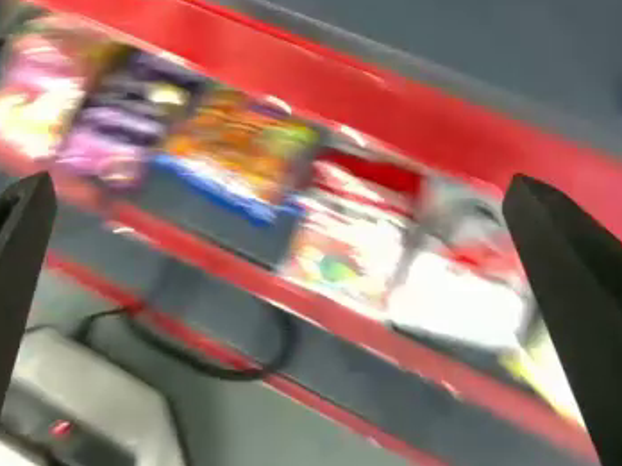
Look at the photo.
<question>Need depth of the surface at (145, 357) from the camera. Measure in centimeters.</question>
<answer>~109.0 cm</answer>
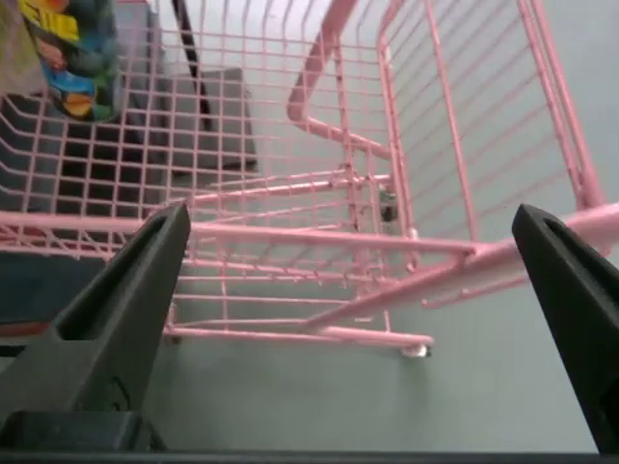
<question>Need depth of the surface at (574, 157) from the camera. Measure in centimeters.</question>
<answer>~28.6 cm</answer>
